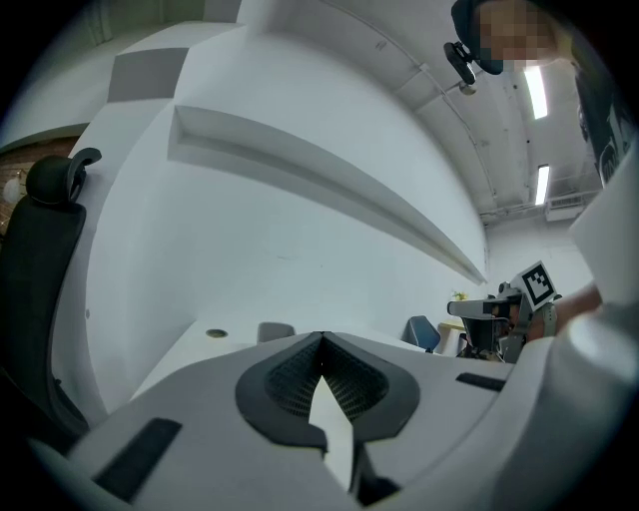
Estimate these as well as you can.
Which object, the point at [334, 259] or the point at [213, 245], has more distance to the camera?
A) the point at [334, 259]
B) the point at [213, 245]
A
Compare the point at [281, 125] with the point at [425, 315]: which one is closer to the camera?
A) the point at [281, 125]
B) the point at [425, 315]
A
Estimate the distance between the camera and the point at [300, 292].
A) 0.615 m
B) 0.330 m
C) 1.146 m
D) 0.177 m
A
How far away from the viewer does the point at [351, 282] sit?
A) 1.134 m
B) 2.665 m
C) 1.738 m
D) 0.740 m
D
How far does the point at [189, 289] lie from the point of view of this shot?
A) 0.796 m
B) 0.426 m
B
